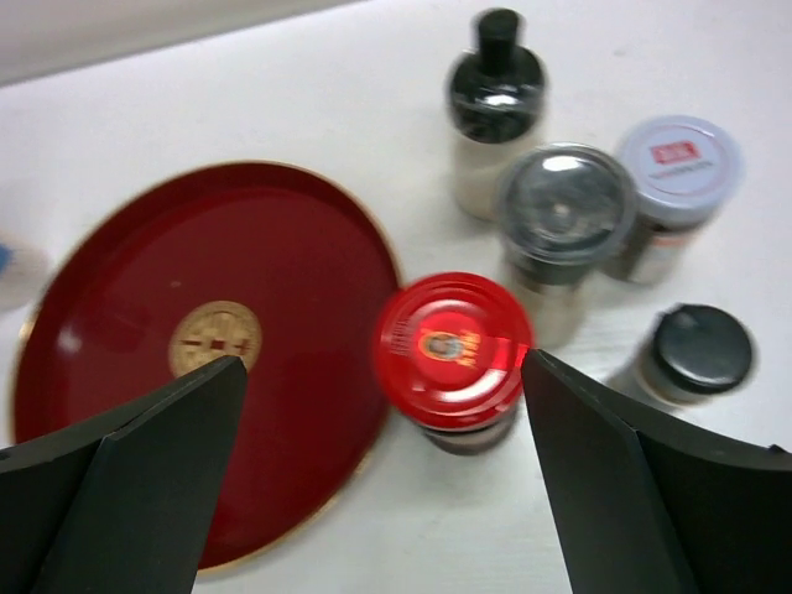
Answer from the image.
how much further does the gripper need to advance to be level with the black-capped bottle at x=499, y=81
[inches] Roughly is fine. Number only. 7
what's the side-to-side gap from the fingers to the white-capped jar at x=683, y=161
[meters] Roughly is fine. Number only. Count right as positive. 0.16
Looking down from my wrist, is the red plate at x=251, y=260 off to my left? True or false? true
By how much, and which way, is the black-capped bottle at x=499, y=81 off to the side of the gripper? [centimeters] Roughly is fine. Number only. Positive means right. 6
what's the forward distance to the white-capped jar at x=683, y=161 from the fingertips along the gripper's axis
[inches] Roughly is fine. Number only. 5
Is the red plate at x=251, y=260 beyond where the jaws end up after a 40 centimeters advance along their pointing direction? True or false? false
